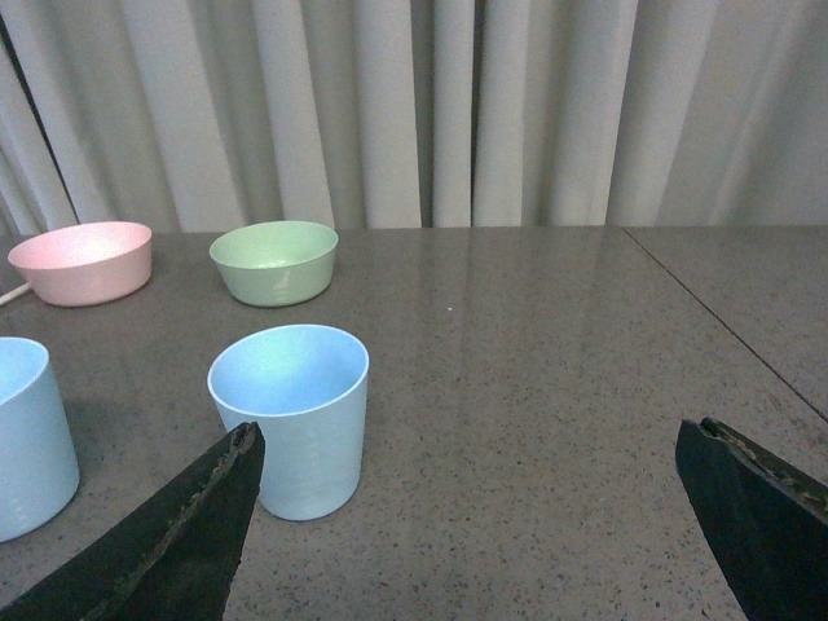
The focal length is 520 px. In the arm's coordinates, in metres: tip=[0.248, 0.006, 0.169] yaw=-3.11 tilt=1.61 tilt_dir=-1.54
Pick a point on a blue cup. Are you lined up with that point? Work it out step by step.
Blue cup: pixel (294, 381)
Spot straight below the gripper: below the image
Offset right in the image ≈ -0.079 m
Offset up in the image ≈ 0.162 m
Image right, in the arm's axes = (cos(yaw), sin(yaw)) = (cos(-3.11), sin(-3.11)) = (-1.000, -0.032)
Image up, in the arm's axes = (-sin(yaw), cos(yaw)) = (0.032, -1.000)
Move = offset right * image right + offset up * image up = -0.079 * (-1.000, -0.032) + 0.162 * (0.032, -1.000) = (0.084, -0.159) m
Target = tip + move = (0.248, 0.006) + (0.084, -0.159) = (0.332, -0.153) m
Length of the move = sqrt(0.084^2 + (-0.159)^2) = 0.180 m
Lined up (within 0.02 m)? 0.180 >= 0.02, so no
